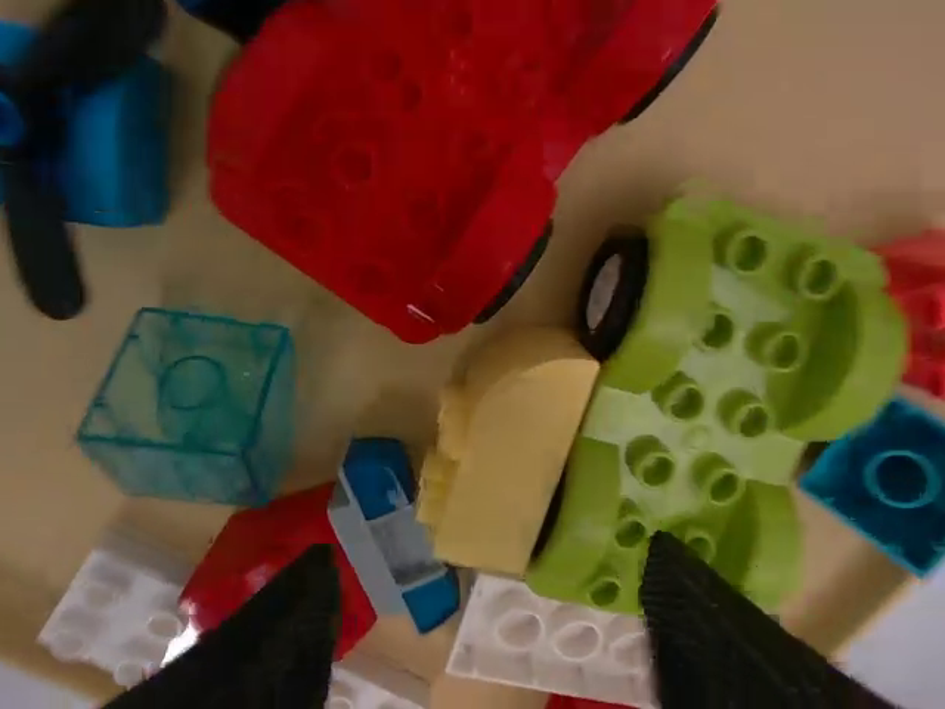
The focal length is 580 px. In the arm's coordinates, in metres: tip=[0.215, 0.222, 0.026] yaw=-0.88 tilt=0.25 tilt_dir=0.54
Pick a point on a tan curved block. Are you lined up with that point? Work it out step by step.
Tan curved block: pixel (520, 452)
Spot straight below the gripper: (483, 505)
Offset right in the picture: about 0.007 m
Offset up in the picture: about 0.012 m
Picture right, in the arm's axes = (cos(yaw), sin(yaw)) = (cos(-0.88), sin(-0.88)) = (0.637, -0.771)
Picture up, in the arm's axes = (-sin(yaw), cos(yaw)) = (0.771, 0.637)
Move = offset right * picture right + offset up * picture up = 0.007 * (0.637, -0.771) + 0.012 * (0.771, 0.637) = (0.014, 0.002) m
Goal = tip + move = (0.215, 0.222) + (0.014, 0.002) = (0.229, 0.224) m
Length of the move = sqrt(0.014^2 + 0.002^2) = 0.014 m
Lined up (within 0.02 m)? 0.014 < 0.02, so yes
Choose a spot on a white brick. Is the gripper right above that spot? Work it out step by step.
White brick: pixel (548, 638)
Spot straight below the gripper: (483, 505)
Offset right in the picture: about 0.017 m
Offset up in the picture: about -0.045 m
Picture right, in the arm's axes = (cos(yaw), sin(yaw)) = (cos(-0.88), sin(-0.88)) = (0.637, -0.771)
Picture up, in the arm's axes = (-sin(yaw), cos(yaw)) = (0.771, 0.637)
Move = offset right * picture right + offset up * picture up = 0.017 * (0.637, -0.771) + (-0.045) * (0.771, 0.637) = (-0.024, -0.042) m
Goal = tip + move = (0.215, 0.222) + (-0.024, -0.042) = (0.191, 0.180) m
Length of the move = sqrt((-0.024)^2 + (-0.042)^2) = 0.048 m
Lined up (within 0.02 m)? 0.048 >= 0.02, so no
